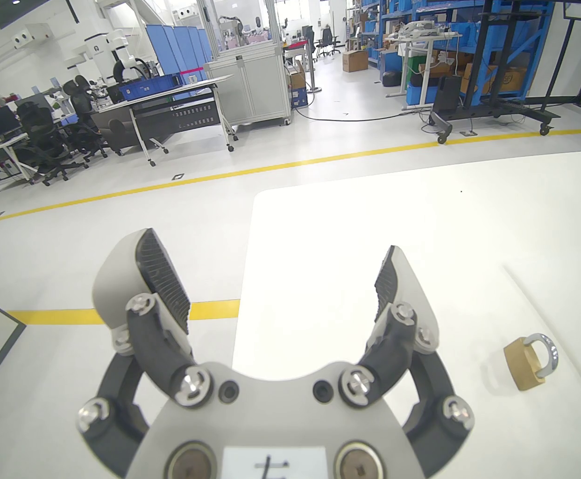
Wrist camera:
<question>What depth does the camera see the point at x=327, y=66 at (m)? Digits only.</question>
<answer>6.25</answer>
<question>How far away from the viewer does the point at x=93, y=173 sit (m)? Digits only.</question>
<answer>3.04</answer>
<question>which one is more distant the point at x=348, y=34 or the point at x=439, y=198</question>
<answer>point at x=348, y=34</answer>
<question>What's the depth to the point at x=364, y=166 (m)? Digits only.</question>
<answer>2.01</answer>
<question>Work out how far the point at x=454, y=202 is from the camera's viewpoint. Use m. Digits only.</question>
<answer>0.41</answer>
<question>Quick check: how far is the point at x=327, y=66 from the point at x=364, y=166 (m)? Digits only.</question>
<answer>6.08</answer>
<question>Looking at this photo, what's the depth of the point at x=276, y=95 (m)? Digits only.</question>
<answer>2.90</answer>
